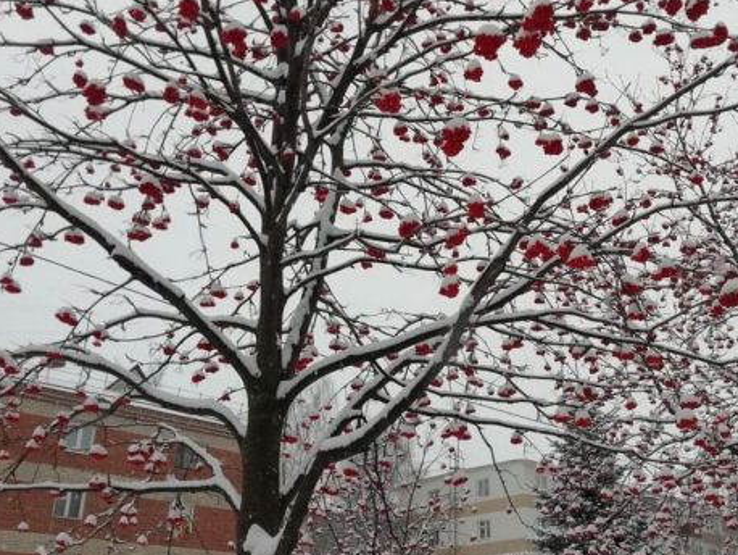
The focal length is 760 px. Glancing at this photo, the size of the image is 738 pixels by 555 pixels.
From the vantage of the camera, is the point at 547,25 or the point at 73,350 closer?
the point at 547,25

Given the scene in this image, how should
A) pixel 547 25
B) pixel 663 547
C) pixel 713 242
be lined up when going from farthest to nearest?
pixel 663 547
pixel 713 242
pixel 547 25

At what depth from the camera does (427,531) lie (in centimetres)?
1269

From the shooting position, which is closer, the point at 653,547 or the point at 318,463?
the point at 318,463

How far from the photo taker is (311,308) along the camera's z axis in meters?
6.08

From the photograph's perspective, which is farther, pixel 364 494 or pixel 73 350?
pixel 364 494

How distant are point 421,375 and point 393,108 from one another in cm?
190

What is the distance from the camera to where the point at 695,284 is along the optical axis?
211 inches

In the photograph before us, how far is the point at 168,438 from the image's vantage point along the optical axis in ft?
22.5

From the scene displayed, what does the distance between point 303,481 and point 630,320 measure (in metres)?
2.51

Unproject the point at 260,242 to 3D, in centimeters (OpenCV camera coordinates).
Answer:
(-75, -23, 545)

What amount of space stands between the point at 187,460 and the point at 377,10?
2290 centimetres

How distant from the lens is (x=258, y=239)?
5.45 metres

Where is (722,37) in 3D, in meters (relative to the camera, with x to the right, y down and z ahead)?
(1.88, -1.27, 3.97)

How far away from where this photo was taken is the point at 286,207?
5206 mm

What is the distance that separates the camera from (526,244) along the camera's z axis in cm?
472

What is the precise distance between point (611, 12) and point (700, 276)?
2.25m

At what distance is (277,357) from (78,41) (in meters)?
2.53

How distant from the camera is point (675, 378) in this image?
6118mm

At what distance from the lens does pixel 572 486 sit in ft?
43.9

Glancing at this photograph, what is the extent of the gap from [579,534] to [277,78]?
257 inches

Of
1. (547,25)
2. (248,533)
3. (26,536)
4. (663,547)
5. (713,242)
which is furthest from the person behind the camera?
(26,536)

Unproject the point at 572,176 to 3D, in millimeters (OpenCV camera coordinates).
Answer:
(1161, -572, 4282)
